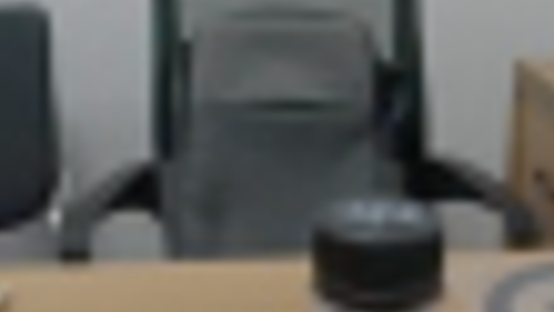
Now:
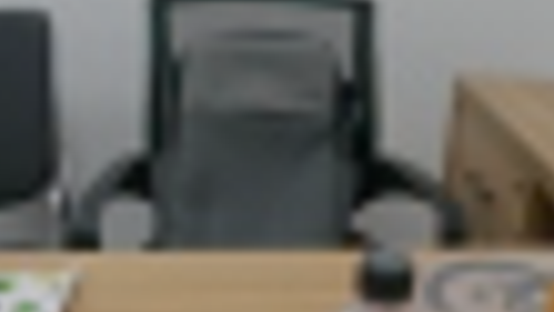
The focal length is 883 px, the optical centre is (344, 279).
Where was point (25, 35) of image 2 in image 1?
[21, 34]
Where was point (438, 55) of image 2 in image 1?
[494, 45]
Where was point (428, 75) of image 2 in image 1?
[483, 64]
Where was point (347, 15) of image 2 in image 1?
out of view
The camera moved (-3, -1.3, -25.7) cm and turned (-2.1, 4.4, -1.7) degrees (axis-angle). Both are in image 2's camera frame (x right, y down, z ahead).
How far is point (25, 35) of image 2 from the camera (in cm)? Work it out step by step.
In image 1: (21, 34)
Lens distortion: too large to triangulate
Depth ≈ 156.5 cm
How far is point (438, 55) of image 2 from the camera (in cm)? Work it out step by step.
In image 1: (494, 45)
Lens distortion: too large to triangulate
Depth ≈ 199.0 cm
